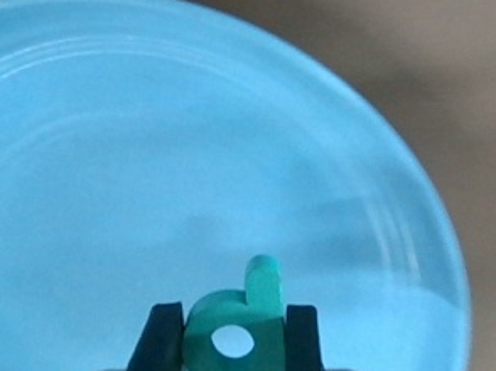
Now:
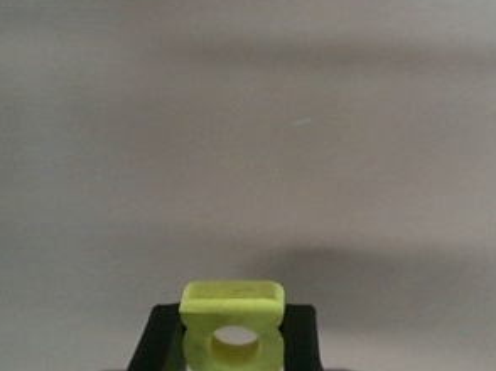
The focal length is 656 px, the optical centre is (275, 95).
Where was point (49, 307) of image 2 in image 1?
out of view
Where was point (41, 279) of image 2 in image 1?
out of view
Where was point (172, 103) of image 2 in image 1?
out of view
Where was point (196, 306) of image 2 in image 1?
moved
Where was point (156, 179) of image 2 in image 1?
out of view
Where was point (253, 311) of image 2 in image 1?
moved
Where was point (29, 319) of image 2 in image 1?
out of view
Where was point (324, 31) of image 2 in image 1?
out of view
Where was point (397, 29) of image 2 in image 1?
out of view
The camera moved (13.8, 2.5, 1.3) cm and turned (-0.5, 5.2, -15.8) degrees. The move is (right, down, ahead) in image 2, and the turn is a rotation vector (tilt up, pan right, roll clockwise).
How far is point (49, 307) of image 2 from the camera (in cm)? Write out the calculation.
Match in image 1: out of view, so can't triangulate
Depth ≈ 19.1 cm
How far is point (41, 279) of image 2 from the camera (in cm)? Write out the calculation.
Match in image 1: out of view, so can't triangulate
Depth ≈ 18.9 cm
